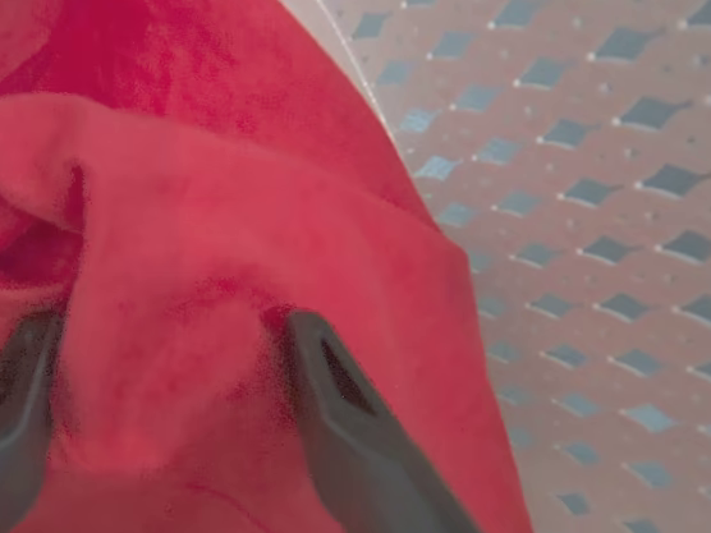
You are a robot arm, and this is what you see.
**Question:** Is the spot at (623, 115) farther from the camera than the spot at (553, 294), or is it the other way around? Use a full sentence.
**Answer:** Seen from the camera, of the spot at (623, 115) and the spot at (553, 294) the further one is the spot at (553, 294).

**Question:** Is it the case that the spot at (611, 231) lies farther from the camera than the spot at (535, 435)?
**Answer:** No.

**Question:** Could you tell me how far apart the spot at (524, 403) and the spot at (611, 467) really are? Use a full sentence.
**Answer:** The direct distance between the spot at (524, 403) and the spot at (611, 467) works out to 0.021 m.

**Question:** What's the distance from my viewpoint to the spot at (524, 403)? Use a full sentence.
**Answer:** In camera coordinates, the spot at (524, 403) has a depth of 0.149 m.

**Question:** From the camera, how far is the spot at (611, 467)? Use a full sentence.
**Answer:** The spot at (611, 467) appears at a camera distance of 0.136 m.

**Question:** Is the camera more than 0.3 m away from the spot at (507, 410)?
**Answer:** No.

